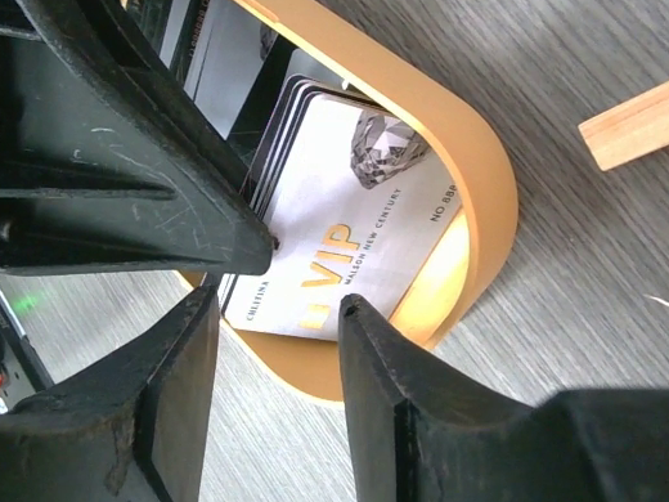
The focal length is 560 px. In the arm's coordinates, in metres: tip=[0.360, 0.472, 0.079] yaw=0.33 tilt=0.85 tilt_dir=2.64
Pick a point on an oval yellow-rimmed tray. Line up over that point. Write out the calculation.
Oval yellow-rimmed tray: pixel (485, 241)
Where the gripper would land: (325, 274)
Error right in the picture ≈ 0.045 m
Error up in the picture ≈ 0.018 m
Picture right, in the arm's axes = (cos(yaw), sin(yaw)) = (cos(0.33), sin(0.33)) = (0.946, 0.324)
Picture up, in the arm's axes = (-sin(yaw), cos(yaw)) = (-0.324, 0.946)
Move = error right × picture right + error up × picture up = 0.045 × (0.946, 0.324) + 0.018 × (-0.324, 0.946) = (0.037, 0.032) m
Target = tip + move = (0.360, 0.472) + (0.037, 0.032) = (0.397, 0.504) m
Distance to move = √(0.037² + 0.032²) = 0.049 m
Already lined up (within 0.02 m)? 0.049 ≥ 0.02, so no
